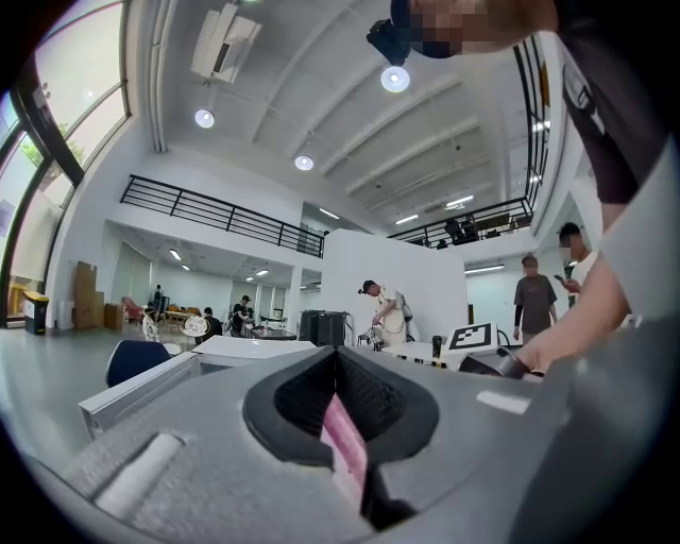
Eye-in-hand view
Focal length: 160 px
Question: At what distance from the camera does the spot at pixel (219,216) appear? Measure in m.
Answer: 3.526 m.

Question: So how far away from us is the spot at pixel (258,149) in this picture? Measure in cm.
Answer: The camera is 424.7 cm from the spot at pixel (258,149).

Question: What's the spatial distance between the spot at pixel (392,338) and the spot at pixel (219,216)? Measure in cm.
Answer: roughly 475.0 cm

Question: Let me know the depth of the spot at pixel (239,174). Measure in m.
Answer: Around 3.932 m.

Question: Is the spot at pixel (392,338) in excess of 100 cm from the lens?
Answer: Yes

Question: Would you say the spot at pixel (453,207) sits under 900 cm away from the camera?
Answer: Yes

